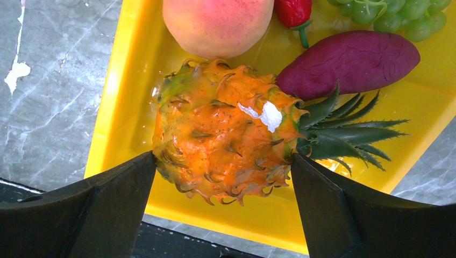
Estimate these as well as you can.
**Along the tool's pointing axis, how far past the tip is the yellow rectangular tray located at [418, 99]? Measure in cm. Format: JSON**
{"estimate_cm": 6.3}

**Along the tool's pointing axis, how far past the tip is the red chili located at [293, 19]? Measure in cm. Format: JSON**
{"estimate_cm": 9.3}

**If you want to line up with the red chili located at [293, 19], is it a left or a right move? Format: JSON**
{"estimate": "right"}

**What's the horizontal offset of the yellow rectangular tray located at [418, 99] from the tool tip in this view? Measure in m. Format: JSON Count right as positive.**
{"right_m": 0.163}

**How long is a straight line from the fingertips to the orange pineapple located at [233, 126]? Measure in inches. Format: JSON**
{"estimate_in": 1.4}

